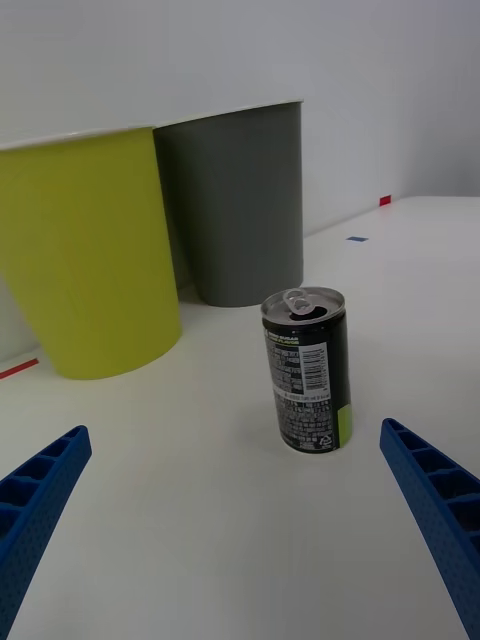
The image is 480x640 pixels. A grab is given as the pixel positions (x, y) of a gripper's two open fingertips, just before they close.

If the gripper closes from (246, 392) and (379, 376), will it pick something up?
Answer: No

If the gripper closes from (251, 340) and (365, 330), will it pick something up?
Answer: Yes

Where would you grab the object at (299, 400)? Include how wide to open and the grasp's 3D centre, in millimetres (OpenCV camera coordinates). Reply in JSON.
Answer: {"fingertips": [[250, 350], [365, 337]], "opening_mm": 73, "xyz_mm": [44, 14, 252]}

